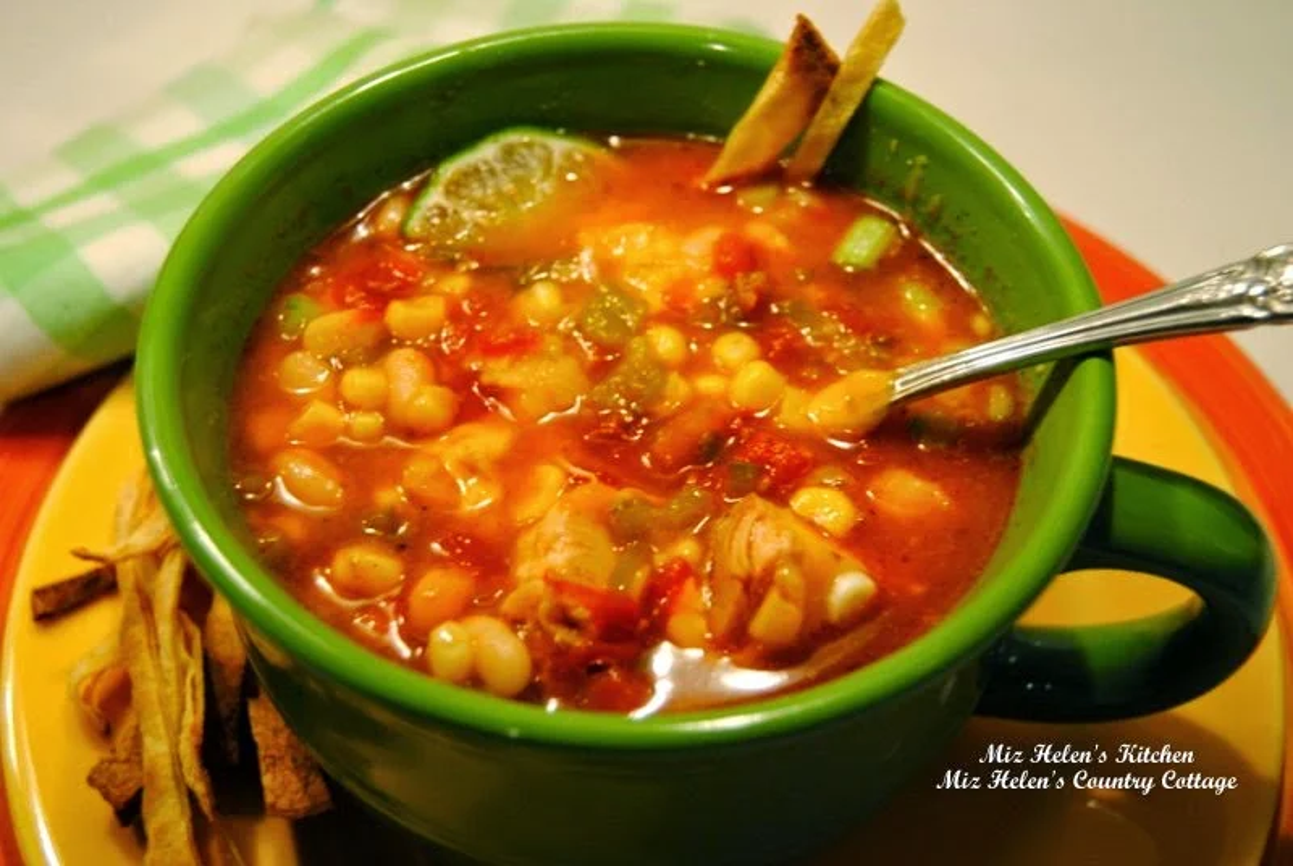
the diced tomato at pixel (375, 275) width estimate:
0.9 cm.
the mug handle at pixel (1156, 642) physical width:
2.5 cm.
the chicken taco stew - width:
10.7 cm.
